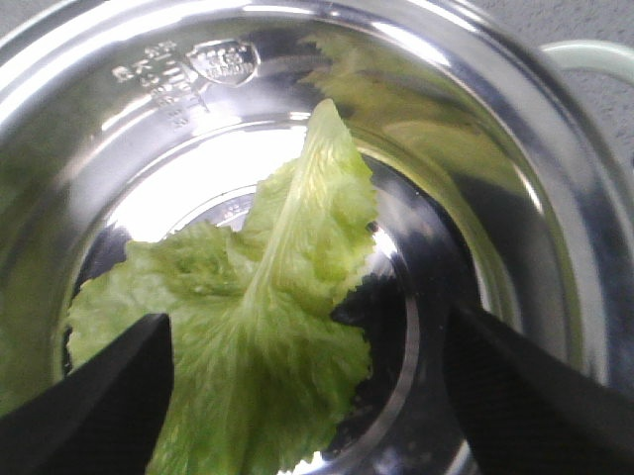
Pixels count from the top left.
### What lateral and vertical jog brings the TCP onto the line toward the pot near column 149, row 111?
Adjust 67 mm to the left and 35 mm up.

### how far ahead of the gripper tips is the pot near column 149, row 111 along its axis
About 121 mm along the axis.

